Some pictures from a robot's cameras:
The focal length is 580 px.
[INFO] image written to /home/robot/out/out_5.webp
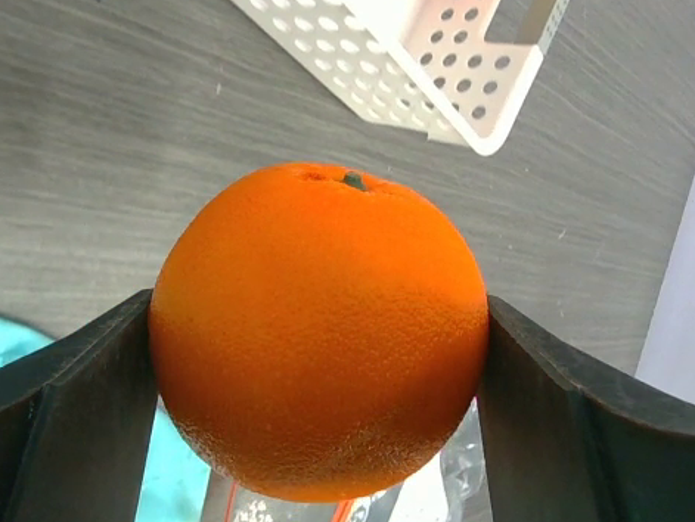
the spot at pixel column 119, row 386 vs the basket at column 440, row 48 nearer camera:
the spot at pixel column 119, row 386
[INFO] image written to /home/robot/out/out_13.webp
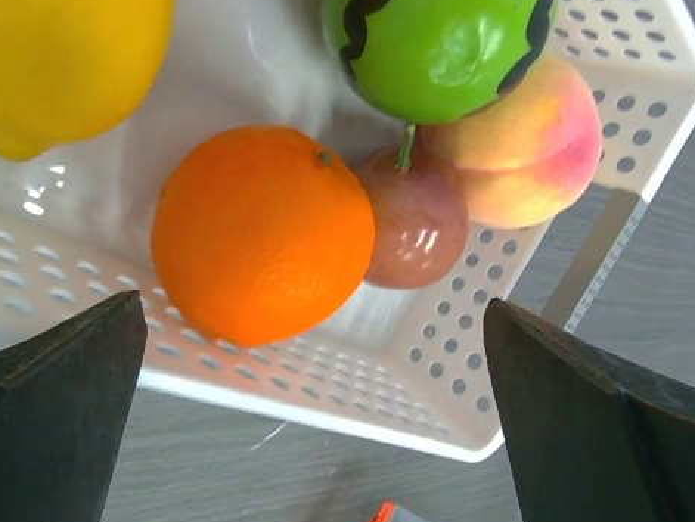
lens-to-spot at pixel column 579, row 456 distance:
0.098 m
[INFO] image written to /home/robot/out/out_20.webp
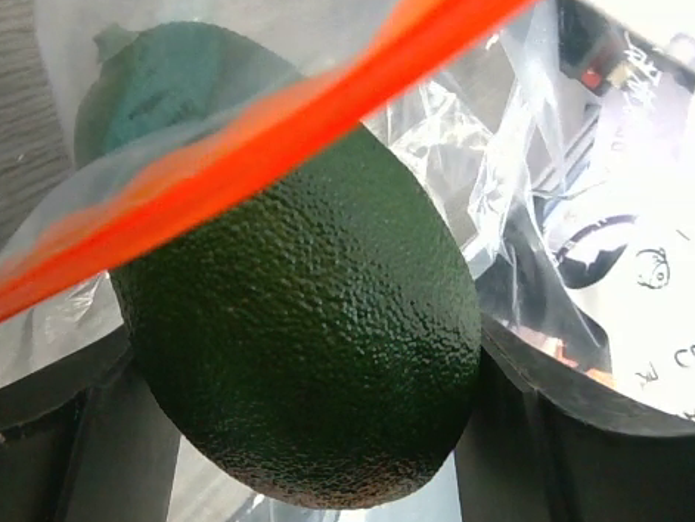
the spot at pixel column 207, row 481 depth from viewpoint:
0.231 m
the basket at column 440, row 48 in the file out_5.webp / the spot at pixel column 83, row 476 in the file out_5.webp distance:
0.285 m
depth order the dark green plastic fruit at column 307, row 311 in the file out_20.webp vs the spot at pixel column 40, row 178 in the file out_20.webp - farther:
the spot at pixel column 40, row 178 in the file out_20.webp
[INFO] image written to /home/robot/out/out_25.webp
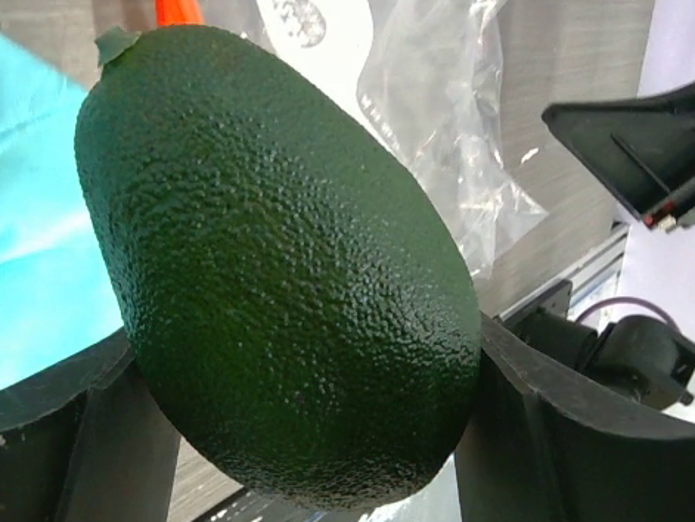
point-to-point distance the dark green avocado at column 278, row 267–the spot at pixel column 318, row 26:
0.176 m
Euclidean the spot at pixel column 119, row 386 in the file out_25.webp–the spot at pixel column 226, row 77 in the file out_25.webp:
0.052 m
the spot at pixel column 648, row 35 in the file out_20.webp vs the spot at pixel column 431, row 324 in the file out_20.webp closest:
the spot at pixel column 431, row 324 in the file out_20.webp
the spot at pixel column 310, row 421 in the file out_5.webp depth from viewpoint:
0.104 m
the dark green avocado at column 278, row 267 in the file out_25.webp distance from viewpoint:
0.083 m
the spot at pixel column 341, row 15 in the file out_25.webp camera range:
0.238 m
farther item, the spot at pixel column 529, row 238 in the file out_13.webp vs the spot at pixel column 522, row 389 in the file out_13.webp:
the spot at pixel column 529, row 238 in the file out_13.webp
